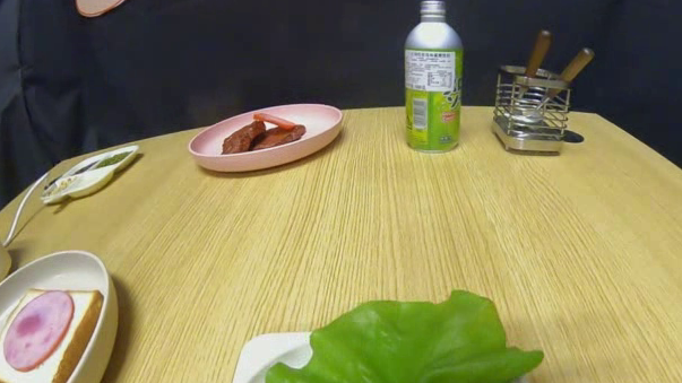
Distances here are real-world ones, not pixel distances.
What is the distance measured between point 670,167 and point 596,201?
21.3 centimetres

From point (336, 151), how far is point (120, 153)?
41.8 centimetres

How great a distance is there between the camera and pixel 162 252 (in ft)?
0.980

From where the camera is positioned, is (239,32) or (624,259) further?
(239,32)

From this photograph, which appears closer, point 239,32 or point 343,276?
point 343,276

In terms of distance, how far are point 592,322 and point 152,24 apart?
0.952 metres

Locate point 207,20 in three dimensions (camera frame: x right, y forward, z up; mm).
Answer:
(-293, 666, 420)

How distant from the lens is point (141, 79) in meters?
0.769

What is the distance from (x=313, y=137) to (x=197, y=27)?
50.5 cm

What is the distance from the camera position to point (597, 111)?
1.985 feet

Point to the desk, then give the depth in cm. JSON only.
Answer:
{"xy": [635, 263], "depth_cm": 20.8}

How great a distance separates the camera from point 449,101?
39.2 cm

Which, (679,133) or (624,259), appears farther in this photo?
(679,133)

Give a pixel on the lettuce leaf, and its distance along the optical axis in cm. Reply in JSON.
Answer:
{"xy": [403, 358], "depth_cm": 14.1}

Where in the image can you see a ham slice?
[37, 328]

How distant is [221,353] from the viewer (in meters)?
0.185

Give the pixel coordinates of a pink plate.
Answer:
(318,130)

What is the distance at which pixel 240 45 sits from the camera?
691mm

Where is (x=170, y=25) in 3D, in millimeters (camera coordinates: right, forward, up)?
(-391, 680, 437)

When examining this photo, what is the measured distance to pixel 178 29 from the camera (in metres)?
0.684

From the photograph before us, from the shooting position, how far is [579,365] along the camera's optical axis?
14.0cm
